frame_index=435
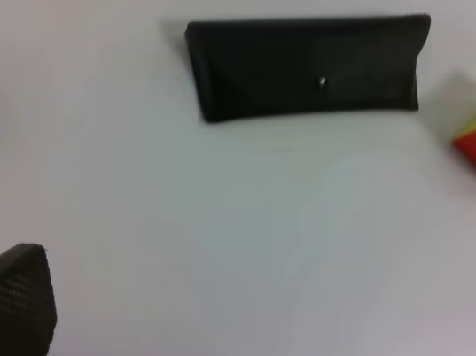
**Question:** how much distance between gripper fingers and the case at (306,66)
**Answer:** about 267 mm

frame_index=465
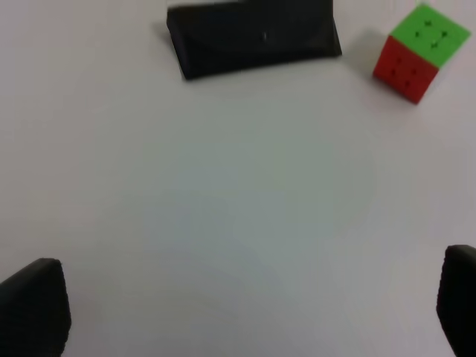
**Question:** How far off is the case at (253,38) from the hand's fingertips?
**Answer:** about 325 mm

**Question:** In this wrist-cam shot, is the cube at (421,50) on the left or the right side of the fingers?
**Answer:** right

